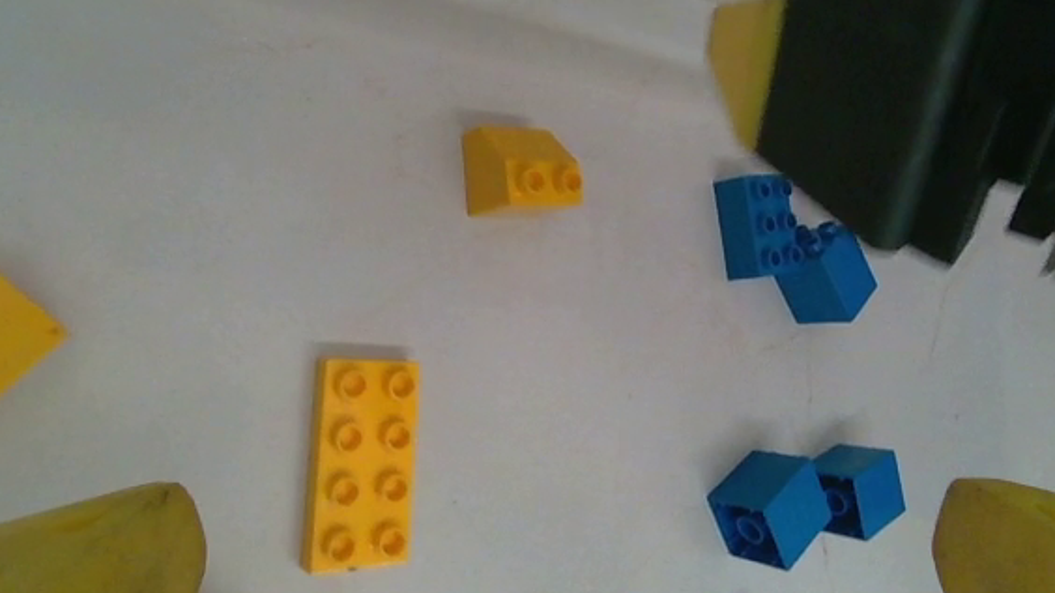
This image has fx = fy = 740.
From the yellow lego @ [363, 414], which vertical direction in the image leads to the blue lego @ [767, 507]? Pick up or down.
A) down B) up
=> A
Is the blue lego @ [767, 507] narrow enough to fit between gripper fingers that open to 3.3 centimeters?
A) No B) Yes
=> A
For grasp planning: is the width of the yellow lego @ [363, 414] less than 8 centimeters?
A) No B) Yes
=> B
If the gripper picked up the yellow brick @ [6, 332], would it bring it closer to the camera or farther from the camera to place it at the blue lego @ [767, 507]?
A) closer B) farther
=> B
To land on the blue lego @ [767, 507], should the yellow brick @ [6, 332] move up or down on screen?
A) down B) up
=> A
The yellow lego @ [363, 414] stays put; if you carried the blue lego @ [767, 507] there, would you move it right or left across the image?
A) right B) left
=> B
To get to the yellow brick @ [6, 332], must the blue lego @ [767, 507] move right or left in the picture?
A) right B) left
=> B
